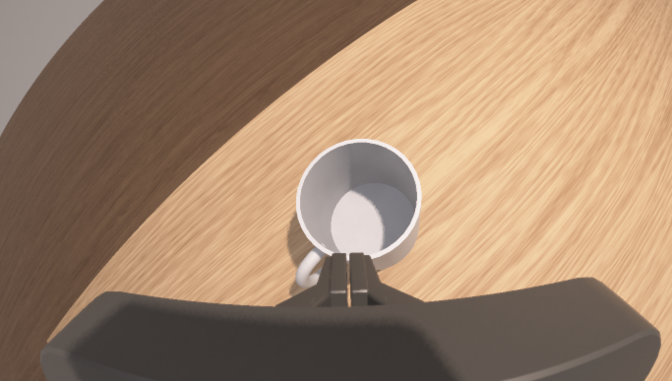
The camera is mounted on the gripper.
- depth from camera for the mug at pixel (358, 205)
Tell me briefly.
- Looks like 30.8 centimeters.
- Work out which of pixel (516, 196) and pixel (98, 104) is closer to the camera. Tell me briefly.
- It looks like pixel (516, 196) is nearer.
- Pixel (323, 31) is less than 300 centimeters from camera, true?
- yes
- i need the depth for pixel (231, 44)
Tell me briefly.
- The depth is 156.6 centimeters.
- Compute the depth of pixel (513, 212) in camera coordinates. Tell me briefly.
- 27.2 centimeters.
